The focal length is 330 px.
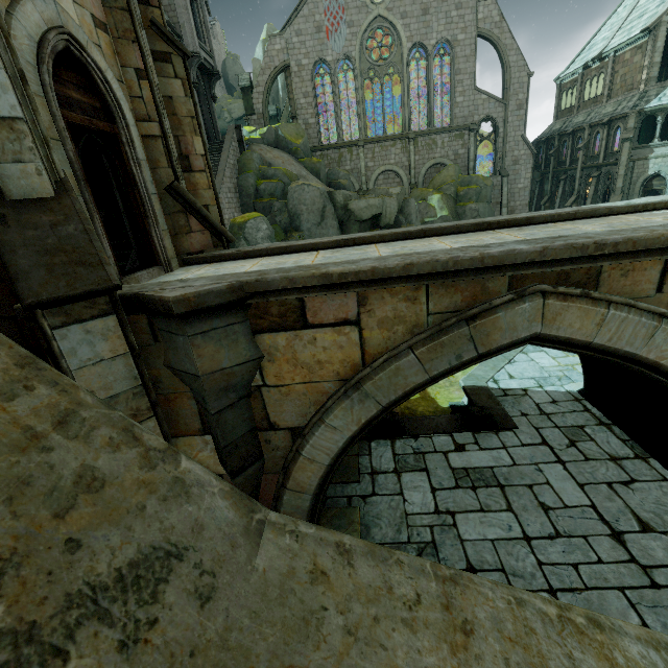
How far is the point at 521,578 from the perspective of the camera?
529 cm

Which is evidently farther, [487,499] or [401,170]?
[401,170]

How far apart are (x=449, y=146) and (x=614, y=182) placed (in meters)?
14.5

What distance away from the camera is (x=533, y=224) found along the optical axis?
24.2ft

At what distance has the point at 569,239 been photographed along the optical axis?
431cm

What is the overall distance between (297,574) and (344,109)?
75.2m

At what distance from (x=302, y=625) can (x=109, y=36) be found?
30.5 feet

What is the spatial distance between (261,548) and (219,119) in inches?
2452

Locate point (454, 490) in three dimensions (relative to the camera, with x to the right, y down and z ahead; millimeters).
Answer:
(2511, 3250, 6957)

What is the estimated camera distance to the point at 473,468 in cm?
743

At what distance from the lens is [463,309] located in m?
4.63

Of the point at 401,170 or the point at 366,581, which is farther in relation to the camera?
the point at 401,170

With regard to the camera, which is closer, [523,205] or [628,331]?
[628,331]

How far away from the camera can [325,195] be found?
21422mm

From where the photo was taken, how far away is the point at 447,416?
9.10 meters

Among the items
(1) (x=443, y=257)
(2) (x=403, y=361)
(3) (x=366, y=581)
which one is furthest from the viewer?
(2) (x=403, y=361)

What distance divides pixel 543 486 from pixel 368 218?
19.0 m

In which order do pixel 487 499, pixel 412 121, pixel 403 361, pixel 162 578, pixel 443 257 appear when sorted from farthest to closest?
pixel 412 121 > pixel 487 499 > pixel 403 361 > pixel 443 257 > pixel 162 578

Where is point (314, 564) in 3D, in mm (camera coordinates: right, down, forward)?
(-58, 695, 1009)

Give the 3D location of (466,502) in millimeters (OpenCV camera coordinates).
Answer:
(2628, 3355, 6648)

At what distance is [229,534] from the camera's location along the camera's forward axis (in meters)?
0.95

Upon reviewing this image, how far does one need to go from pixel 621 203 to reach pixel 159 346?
31.8ft

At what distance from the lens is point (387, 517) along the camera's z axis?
21.5ft
